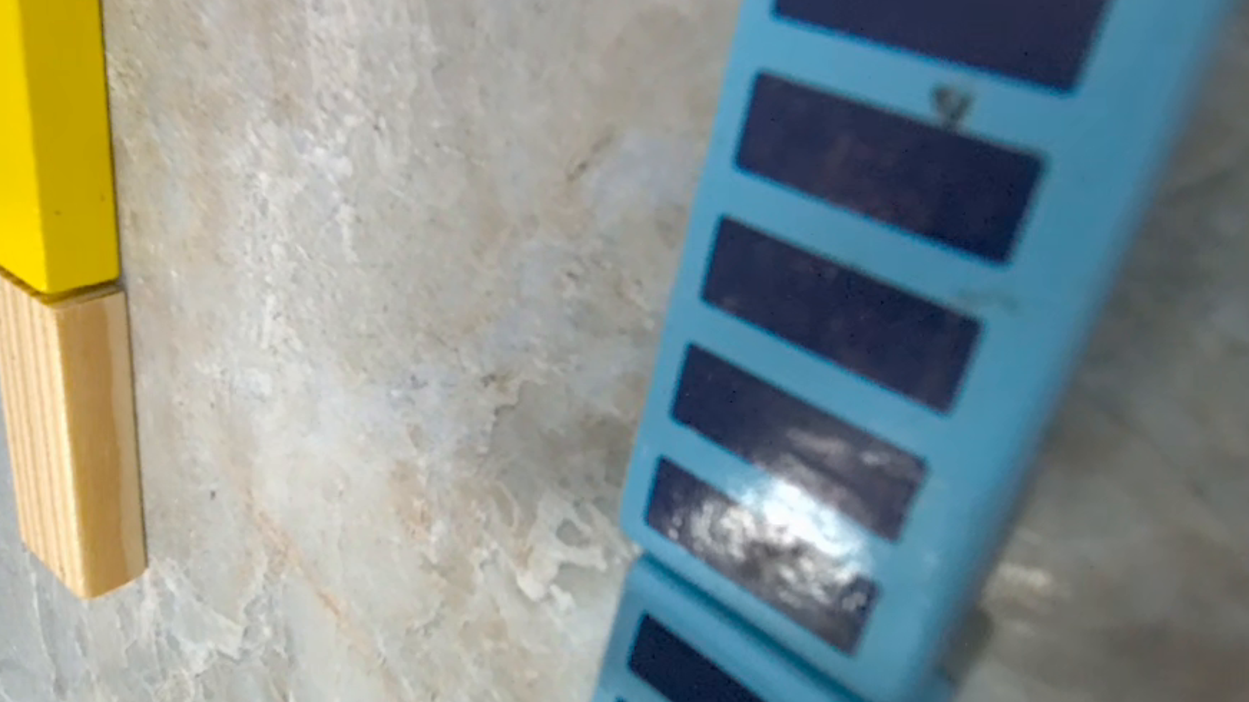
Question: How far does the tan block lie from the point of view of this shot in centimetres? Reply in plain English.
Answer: The depth at the tan block is 17.6 centimeters.

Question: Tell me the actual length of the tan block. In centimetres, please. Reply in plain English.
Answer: At its longest, the tan block measures roughly 5.8 centimeters.

